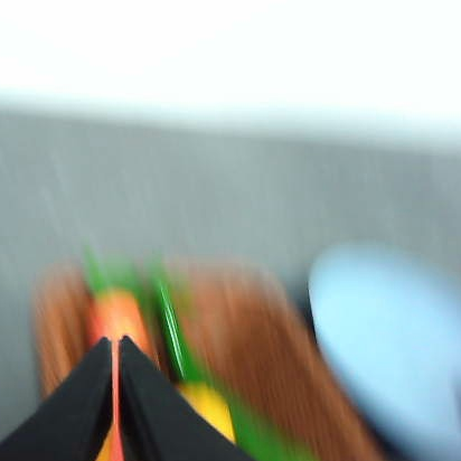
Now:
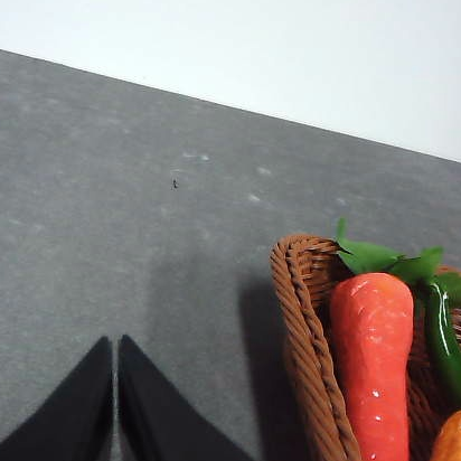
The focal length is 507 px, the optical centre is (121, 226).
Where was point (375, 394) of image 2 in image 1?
hidden
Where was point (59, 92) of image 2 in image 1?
out of view
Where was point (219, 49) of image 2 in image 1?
[15, 65]
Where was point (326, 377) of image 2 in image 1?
hidden
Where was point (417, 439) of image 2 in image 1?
hidden
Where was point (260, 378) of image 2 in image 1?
hidden
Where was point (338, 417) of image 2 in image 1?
hidden
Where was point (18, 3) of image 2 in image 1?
out of view
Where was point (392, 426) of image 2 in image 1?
hidden
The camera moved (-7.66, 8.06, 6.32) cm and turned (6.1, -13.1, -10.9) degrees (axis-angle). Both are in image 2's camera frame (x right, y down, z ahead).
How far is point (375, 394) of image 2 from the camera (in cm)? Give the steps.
In image 1: hidden, so can't triangulate
Estimated depth ≈ 23.9 cm
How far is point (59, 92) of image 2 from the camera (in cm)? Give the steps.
In image 1: out of view, so can't triangulate
Estimated depth ≈ 64.9 cm
